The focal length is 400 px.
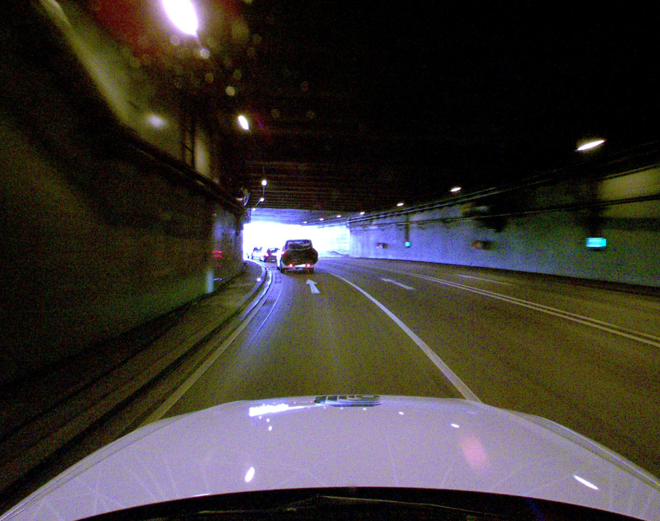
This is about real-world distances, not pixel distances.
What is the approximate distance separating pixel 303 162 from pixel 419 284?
23.0 feet

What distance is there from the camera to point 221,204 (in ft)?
43.4

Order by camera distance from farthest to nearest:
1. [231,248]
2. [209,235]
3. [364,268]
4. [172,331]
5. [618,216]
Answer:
[364,268] > [231,248] > [618,216] > [209,235] > [172,331]

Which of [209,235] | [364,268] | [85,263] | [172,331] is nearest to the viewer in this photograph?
[85,263]

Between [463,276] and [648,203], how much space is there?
698 cm

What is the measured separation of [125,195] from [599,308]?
383 inches

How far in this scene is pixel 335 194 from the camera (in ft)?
95.5

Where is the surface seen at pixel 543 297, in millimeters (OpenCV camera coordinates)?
(5674, 952, 10577)

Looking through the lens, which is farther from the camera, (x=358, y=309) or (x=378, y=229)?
(x=378, y=229)

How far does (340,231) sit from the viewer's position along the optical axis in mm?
52967

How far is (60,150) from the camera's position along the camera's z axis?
200 inches

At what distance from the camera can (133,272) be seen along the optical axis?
7127mm

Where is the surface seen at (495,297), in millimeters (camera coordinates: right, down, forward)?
(4471, 974, 10751)

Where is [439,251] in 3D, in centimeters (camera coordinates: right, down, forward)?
(779, -63, 2832)

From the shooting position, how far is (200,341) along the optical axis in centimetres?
659

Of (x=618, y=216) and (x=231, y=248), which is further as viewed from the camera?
(x=231, y=248)

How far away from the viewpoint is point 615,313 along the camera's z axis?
7.98m

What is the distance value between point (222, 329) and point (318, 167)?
1212cm

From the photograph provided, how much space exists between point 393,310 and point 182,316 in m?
4.61

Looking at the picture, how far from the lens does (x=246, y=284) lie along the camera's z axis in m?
15.3

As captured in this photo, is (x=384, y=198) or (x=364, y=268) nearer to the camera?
(x=364, y=268)

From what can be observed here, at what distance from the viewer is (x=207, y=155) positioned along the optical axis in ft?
38.7

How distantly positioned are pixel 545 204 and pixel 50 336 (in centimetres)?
1788
